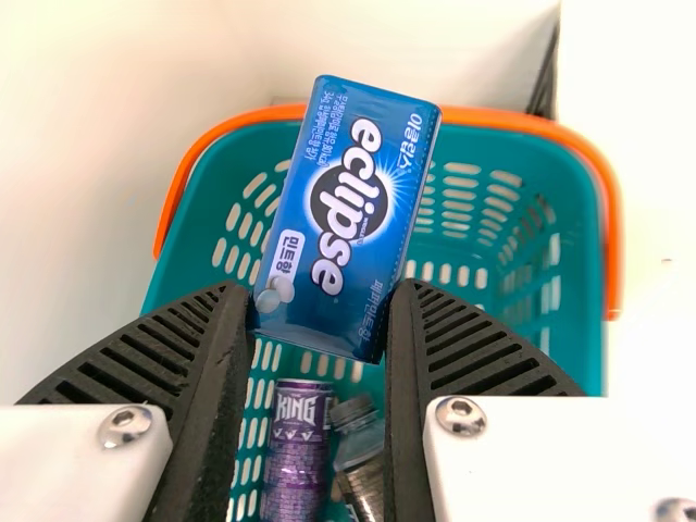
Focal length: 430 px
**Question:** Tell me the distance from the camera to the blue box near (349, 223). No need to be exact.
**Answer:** 12cm

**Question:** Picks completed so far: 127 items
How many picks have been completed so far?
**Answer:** 127 items

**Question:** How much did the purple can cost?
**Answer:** Can't tell from the photo.

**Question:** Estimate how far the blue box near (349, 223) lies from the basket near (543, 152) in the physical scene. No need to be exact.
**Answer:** 20cm

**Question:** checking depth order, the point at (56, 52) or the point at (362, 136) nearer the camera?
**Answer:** the point at (362, 136)

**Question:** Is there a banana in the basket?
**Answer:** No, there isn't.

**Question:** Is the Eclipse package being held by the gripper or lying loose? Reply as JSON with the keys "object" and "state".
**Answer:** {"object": "Eclipse package", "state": "held"}

